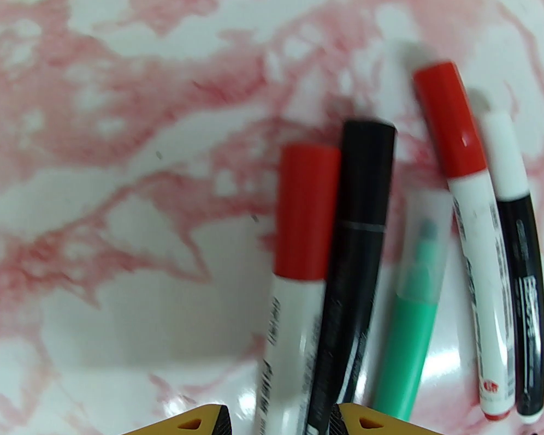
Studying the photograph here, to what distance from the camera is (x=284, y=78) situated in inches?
4.35

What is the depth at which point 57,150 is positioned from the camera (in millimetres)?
105

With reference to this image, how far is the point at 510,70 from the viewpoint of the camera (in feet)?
0.386

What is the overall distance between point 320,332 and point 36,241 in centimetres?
9.9

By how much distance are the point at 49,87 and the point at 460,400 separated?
200 mm

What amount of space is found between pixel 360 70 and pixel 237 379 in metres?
0.111

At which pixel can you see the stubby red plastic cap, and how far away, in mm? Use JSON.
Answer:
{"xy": [305, 210], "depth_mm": 100}

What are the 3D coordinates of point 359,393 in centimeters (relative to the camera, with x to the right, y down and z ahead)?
(3.2, 6.4, 12.1)

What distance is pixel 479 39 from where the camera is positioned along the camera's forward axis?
0.379 feet

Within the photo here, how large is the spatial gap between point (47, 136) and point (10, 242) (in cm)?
4.0

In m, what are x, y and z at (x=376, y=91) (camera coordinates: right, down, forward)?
(0.034, -0.042, 0.113)

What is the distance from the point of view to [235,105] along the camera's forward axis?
0.110 metres

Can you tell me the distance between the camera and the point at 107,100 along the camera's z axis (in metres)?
0.106

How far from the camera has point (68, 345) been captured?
110 mm

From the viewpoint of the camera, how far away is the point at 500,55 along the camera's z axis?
11.7cm
